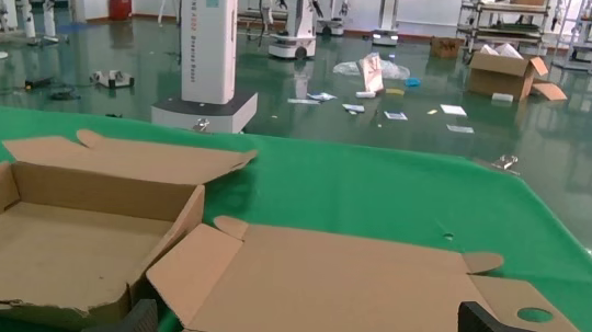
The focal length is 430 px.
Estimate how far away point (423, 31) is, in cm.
670.0
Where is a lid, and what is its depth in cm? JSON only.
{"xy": [360, 278], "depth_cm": 39.3}
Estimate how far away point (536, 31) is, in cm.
581.1
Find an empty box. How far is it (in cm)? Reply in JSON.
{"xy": [42, 245], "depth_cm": 44.8}
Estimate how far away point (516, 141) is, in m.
3.210
